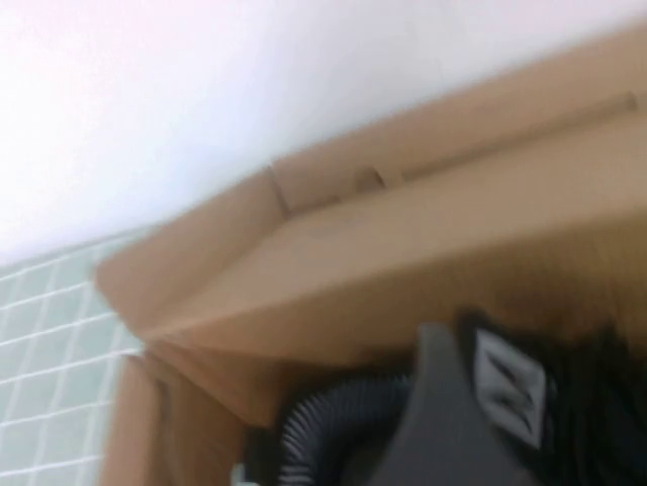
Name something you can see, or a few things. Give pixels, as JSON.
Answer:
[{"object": "box wall", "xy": [455, 213]}]

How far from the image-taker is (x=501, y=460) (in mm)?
72

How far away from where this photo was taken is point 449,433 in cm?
7.9

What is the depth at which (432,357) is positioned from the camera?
0.102 meters

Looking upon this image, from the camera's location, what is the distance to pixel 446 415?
8.4cm

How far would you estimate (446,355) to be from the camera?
0.102 metres
